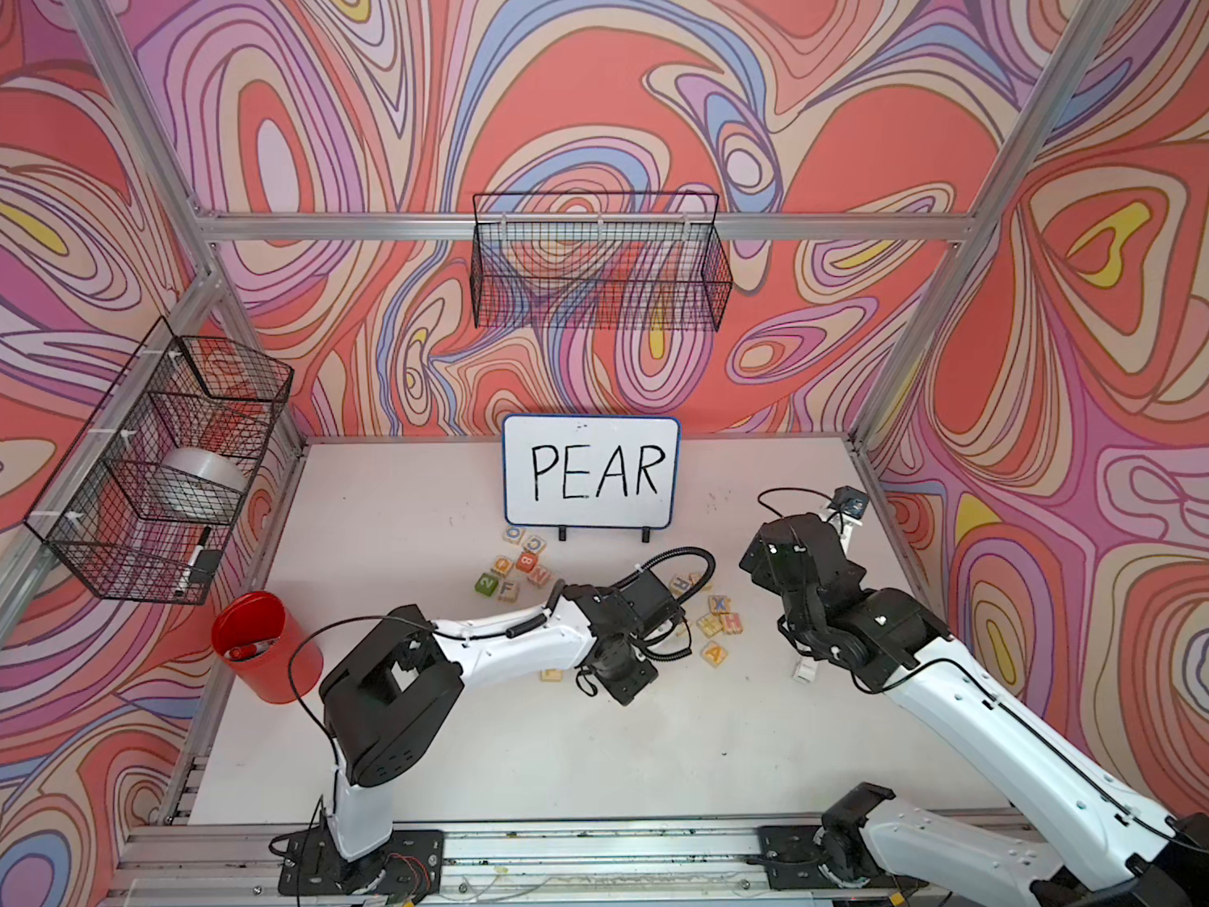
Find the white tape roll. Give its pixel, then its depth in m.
(193, 482), 0.712 m
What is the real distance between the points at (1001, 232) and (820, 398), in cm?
39.3
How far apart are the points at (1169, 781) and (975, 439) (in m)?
0.492
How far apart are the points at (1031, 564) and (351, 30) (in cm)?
114.4
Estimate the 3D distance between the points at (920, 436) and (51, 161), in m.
1.327
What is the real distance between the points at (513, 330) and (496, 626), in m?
0.690
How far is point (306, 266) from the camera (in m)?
0.974
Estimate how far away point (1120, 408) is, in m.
0.688
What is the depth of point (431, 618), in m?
0.512
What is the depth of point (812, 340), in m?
1.102
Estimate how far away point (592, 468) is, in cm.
101.0
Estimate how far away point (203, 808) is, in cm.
81.5
